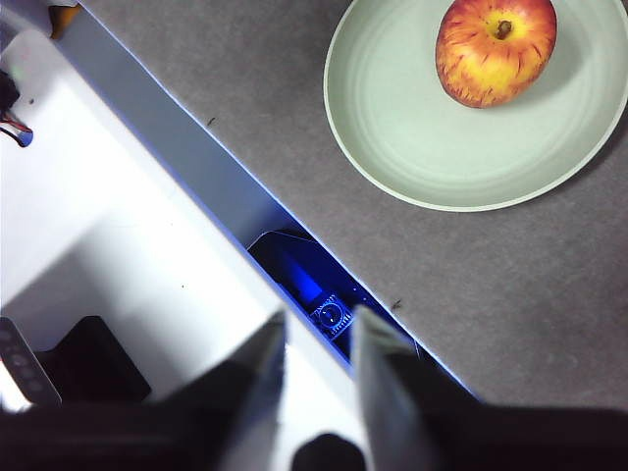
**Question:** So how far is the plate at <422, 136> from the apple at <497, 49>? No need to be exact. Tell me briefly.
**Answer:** Around 8 cm, point to point.

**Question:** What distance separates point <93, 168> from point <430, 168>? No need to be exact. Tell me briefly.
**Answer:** 30 cm or so.

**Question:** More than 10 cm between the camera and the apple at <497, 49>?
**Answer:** yes

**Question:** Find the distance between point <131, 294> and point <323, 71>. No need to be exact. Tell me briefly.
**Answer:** Roughly 24 cm.

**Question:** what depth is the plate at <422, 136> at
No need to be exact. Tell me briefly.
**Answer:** Depth: 32 cm.

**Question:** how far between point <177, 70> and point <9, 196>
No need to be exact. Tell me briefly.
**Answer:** That's roughly 21 cm.

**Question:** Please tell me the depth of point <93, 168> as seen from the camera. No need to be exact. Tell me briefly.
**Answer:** 40 cm from the camera.

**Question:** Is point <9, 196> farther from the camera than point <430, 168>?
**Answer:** yes

